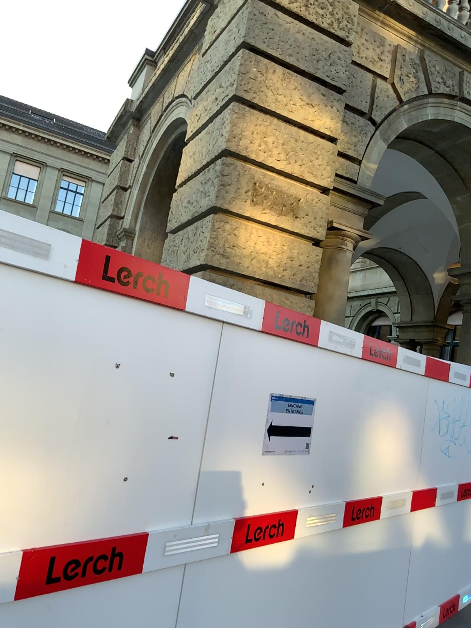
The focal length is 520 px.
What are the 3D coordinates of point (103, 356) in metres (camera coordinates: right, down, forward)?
(-0.46, 0.17, 1.83)

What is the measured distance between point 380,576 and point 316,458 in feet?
4.24

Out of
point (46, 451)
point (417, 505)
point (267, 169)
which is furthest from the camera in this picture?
point (267, 169)

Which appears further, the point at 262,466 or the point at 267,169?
the point at 267,169

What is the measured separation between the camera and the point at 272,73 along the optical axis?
4777mm

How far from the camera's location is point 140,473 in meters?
1.96

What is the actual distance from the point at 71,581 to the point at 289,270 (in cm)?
341

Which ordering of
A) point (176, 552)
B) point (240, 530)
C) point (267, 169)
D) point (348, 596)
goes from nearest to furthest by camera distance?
point (176, 552)
point (240, 530)
point (348, 596)
point (267, 169)

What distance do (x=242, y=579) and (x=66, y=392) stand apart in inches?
53.1

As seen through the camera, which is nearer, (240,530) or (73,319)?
(73,319)

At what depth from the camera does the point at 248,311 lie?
235 centimetres

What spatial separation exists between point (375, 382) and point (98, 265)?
2.20 m

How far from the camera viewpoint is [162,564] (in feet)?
6.72

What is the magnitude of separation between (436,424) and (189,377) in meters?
2.77

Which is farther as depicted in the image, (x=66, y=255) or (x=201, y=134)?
(x=201, y=134)

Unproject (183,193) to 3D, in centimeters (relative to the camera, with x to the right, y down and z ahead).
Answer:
(-46, -104, 478)

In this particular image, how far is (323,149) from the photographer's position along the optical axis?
4.98 m

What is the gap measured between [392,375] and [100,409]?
231cm

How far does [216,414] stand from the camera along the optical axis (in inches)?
89.6

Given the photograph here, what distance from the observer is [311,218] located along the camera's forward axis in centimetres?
487

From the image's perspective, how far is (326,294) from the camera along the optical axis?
4953 mm

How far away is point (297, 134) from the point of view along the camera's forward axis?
484 centimetres

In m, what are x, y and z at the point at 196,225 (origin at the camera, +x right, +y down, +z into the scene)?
(-0.33, -0.70, 4.51)
